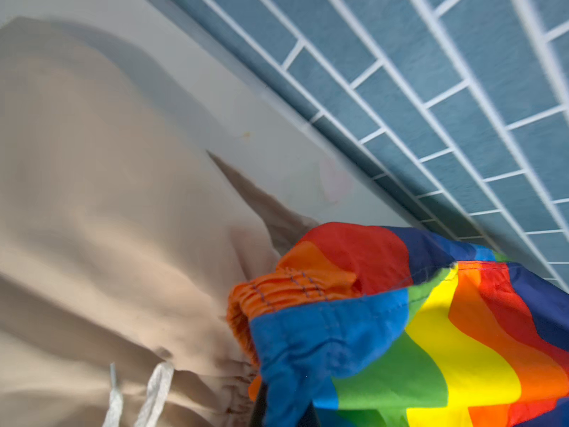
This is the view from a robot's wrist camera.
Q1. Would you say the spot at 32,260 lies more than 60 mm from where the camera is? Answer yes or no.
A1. Yes.

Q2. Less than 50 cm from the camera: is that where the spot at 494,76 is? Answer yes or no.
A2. Yes.

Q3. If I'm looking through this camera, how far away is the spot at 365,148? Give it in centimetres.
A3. Approximately 30.4 cm.

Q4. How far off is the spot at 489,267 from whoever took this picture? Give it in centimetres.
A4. Maybe 22.5 cm.

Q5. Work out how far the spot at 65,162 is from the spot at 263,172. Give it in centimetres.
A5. Close to 15.5 cm.

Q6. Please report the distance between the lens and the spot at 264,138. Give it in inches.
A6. Depth: 9.9 in.

